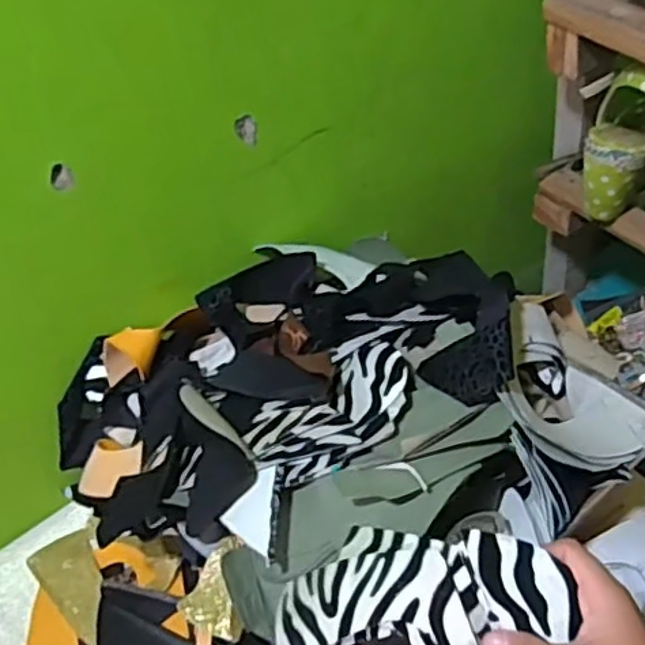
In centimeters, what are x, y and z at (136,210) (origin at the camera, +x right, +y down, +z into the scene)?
(-14.1, -8.6, 65.0)

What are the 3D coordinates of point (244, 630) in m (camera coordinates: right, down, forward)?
(-0.051, 0.212, 0.534)

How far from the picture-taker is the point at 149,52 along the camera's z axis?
1.941 ft

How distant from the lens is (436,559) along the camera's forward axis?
1.441 ft

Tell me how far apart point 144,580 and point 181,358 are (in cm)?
19.3

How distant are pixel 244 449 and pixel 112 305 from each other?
20.0cm

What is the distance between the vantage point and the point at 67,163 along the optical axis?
60.0cm

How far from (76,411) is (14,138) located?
0.804ft

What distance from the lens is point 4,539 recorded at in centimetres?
74.8

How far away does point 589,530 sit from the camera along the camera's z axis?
0.66 meters

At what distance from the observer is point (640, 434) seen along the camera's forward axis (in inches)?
22.92

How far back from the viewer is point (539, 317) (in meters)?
0.62

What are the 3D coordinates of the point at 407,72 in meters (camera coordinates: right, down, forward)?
(0.085, -0.234, 0.747)

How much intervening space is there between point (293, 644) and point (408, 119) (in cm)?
51.7

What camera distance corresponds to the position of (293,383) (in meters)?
0.59

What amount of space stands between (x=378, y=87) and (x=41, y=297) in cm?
34.6

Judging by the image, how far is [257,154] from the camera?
0.68m

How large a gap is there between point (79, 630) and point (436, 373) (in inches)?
14.83
